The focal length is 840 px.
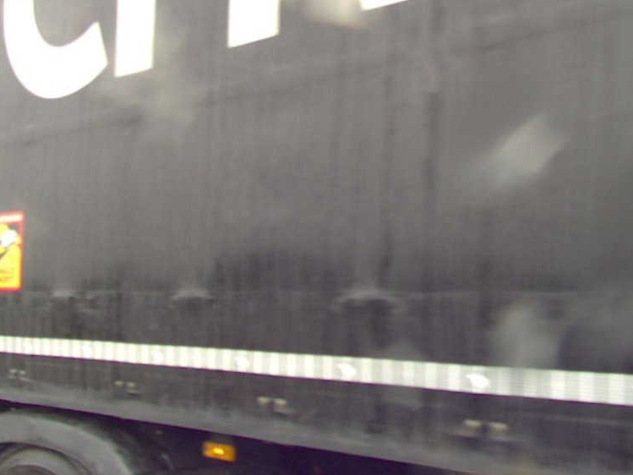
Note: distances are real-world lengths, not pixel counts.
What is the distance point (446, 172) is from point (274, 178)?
1.60 ft

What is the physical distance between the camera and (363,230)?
6.11 feet

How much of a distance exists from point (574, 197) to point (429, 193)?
0.30 metres

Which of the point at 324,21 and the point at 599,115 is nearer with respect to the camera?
the point at 599,115

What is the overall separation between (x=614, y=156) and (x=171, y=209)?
111cm

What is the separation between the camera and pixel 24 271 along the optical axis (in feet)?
8.78

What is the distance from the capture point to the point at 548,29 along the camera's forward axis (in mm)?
1563

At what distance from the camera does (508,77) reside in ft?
5.35

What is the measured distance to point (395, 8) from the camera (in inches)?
69.6

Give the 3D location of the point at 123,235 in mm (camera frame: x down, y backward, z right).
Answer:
(-5, -2405, -553)

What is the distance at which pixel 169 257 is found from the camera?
225 cm

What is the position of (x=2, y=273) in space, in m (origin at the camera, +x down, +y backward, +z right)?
(0.11, -2.70, -1.01)

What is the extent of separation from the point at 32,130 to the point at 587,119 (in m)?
1.78

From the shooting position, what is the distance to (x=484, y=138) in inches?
65.1

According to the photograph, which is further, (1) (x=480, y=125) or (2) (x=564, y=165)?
(1) (x=480, y=125)

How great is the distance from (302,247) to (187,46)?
25.8 inches

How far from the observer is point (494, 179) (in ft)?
5.22

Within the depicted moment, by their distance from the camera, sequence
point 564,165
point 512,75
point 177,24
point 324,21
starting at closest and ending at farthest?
point 564,165 → point 512,75 → point 324,21 → point 177,24

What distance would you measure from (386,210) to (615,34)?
58cm

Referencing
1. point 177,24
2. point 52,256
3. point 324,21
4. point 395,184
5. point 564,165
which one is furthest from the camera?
point 52,256

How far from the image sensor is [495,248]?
1639 millimetres

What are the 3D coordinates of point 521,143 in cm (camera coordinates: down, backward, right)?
(-17, -155, 37)

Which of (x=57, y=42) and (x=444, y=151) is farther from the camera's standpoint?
(x=57, y=42)
